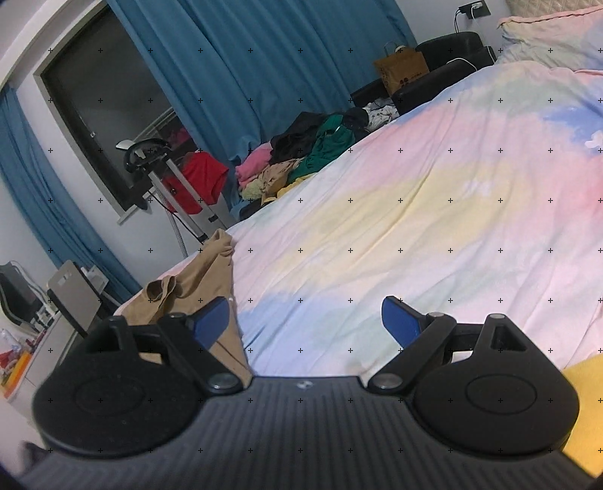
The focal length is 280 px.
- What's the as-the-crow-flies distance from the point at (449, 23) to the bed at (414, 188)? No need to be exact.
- 58 inches or so.
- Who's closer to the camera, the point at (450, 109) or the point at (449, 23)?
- the point at (450, 109)
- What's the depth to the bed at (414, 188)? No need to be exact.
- Approximately 18 inches.
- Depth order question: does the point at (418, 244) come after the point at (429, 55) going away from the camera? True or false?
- false
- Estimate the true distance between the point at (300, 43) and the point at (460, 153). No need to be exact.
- Just about 57 inches.
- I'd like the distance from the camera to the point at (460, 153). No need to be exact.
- Its depth is about 17 inches.
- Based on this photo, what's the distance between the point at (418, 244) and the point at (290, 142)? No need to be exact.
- About 45 inches apart.
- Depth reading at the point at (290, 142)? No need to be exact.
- Around 54 inches.
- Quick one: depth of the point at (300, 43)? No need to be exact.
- Approximately 56 inches.
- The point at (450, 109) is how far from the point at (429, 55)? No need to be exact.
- I'd say 43 inches.
